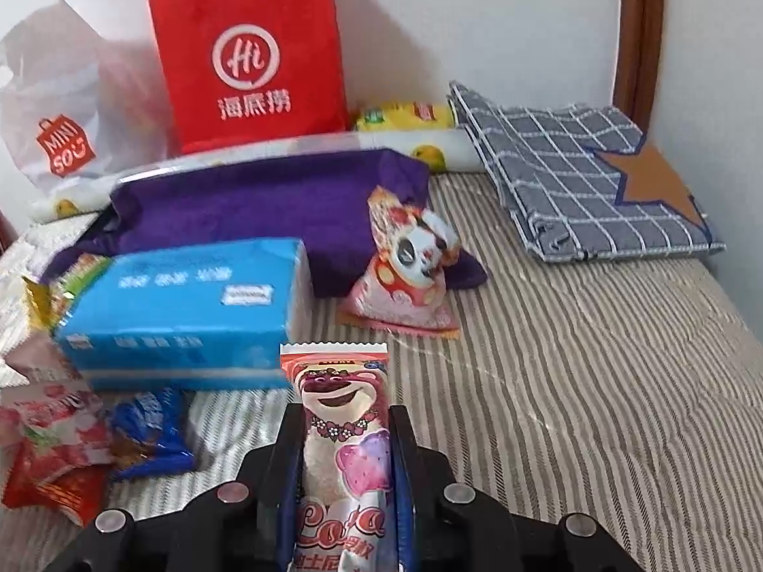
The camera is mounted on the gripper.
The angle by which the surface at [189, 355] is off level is 88°.
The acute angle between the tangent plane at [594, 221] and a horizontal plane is 5°.
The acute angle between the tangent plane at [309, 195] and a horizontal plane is 3°.
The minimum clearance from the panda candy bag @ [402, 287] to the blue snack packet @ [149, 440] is 11.6 centimeters.
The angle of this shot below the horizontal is 39°.
